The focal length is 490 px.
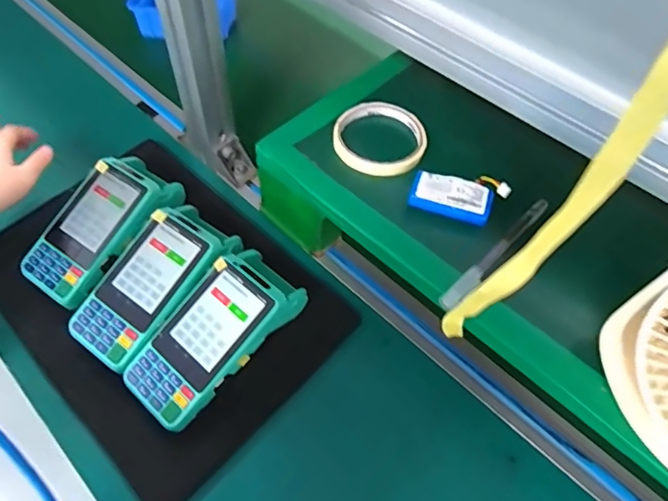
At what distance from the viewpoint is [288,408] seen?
44.6 cm

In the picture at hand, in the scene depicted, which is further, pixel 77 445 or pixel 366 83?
pixel 366 83

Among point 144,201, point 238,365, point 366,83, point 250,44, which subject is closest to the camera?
point 238,365

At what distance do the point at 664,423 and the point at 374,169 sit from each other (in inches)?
11.22

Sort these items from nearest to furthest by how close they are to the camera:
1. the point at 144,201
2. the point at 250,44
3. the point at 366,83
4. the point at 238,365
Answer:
the point at 238,365 → the point at 144,201 → the point at 366,83 → the point at 250,44

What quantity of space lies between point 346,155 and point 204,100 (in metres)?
0.165

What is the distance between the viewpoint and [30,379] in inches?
17.86

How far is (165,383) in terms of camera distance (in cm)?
41.1

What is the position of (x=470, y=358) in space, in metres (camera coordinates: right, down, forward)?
(0.131, 0.105, 0.487)

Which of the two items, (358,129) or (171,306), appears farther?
(358,129)

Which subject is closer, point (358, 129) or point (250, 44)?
point (358, 129)

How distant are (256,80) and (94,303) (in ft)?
1.387

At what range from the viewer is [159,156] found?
25.76 inches

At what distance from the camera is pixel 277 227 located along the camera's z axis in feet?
1.784

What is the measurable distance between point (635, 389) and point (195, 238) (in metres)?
0.360

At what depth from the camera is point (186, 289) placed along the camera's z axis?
437 millimetres

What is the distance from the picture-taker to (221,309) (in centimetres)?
43.0

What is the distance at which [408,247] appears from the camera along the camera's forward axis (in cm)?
43.3

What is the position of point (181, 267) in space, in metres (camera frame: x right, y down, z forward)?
(-0.142, 0.016, 0.443)

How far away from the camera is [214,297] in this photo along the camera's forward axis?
0.433 metres

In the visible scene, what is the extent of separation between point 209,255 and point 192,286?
33 mm

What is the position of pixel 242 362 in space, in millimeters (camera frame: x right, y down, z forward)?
(-82, 101, 432)

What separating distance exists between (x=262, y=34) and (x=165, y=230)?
409 mm
